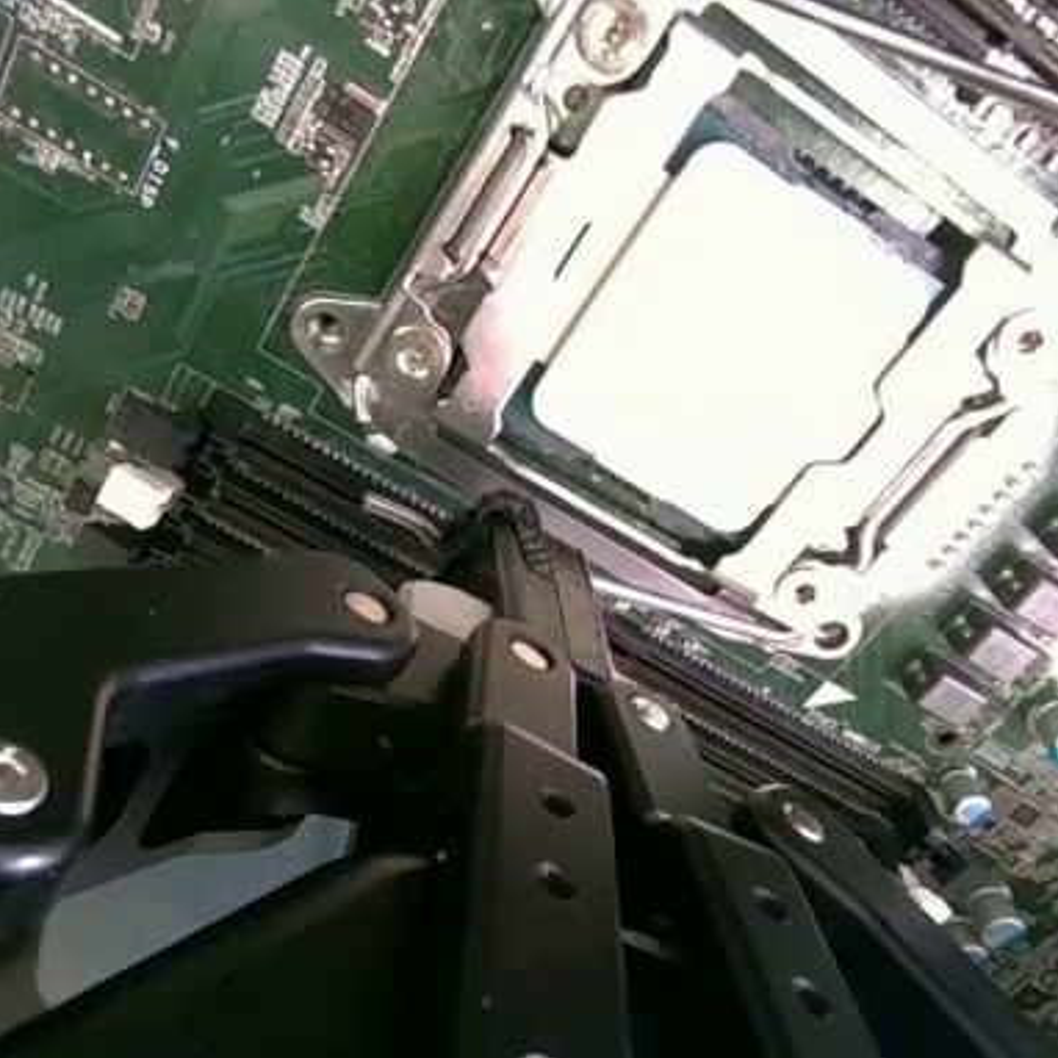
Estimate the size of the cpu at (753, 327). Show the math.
True size: about 4.4 cm
Edges: (642, 490), (834, 209)
Apparent size = sqrt((834 - 642)^2 + (490 - 209)^2) = 340 px
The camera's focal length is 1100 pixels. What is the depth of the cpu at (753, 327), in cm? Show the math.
Distance from the camera = focal length * true size / apparent size = 1100 * 4.4 / 340 = 14.2 cm
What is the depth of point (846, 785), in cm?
19.6
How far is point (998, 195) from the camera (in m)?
0.143
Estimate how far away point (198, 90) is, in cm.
14.1
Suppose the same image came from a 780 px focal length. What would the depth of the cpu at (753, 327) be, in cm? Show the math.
Distance from the camera = focal length * true size / apparent size = 780 * 4.4 / 340 = 10.1 cm
